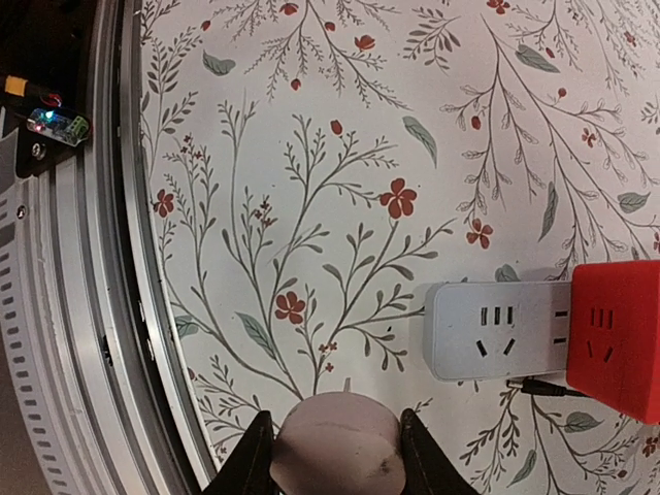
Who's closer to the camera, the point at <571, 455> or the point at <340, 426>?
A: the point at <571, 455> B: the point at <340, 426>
B
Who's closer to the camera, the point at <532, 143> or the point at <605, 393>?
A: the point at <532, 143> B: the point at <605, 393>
B
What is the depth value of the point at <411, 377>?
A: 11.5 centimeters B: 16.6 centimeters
B
